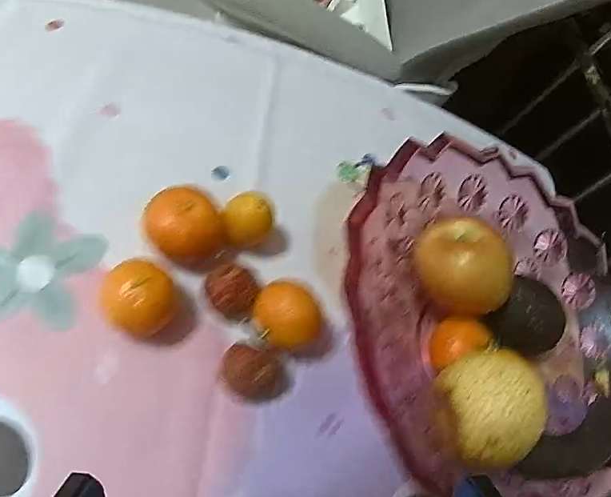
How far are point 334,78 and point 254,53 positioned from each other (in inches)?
2.86

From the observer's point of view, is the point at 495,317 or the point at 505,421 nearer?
the point at 505,421

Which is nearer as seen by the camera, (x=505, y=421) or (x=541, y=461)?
(x=505, y=421)

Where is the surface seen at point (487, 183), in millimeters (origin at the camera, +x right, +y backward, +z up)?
(136, -353, 53)

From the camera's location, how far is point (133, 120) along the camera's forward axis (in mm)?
319

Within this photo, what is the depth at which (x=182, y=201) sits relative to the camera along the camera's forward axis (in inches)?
10.40

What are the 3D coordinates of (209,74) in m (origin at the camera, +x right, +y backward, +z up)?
(-0.072, -0.367, 0.139)

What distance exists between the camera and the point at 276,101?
0.379m

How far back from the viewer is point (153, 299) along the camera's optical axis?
0.234m

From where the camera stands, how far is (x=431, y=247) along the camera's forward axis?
295mm

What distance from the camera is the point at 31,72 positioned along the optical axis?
30.7 centimetres

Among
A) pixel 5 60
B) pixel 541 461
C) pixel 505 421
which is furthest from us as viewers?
pixel 5 60

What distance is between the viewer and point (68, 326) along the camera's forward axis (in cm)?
24.0

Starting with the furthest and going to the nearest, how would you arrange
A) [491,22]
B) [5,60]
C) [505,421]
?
[491,22], [5,60], [505,421]

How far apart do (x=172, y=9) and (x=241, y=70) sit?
0.435 meters

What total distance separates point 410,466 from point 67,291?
200mm

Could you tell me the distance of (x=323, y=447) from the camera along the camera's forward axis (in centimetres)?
26.5

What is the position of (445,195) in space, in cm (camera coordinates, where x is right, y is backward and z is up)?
(9.8, -34.0, 4.0)

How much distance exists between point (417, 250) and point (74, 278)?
8.12 inches

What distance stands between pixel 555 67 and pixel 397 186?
2.045ft

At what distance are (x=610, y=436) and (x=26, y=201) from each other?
411 mm

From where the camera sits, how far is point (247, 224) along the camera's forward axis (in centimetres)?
28.0

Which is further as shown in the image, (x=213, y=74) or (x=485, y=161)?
(x=213, y=74)
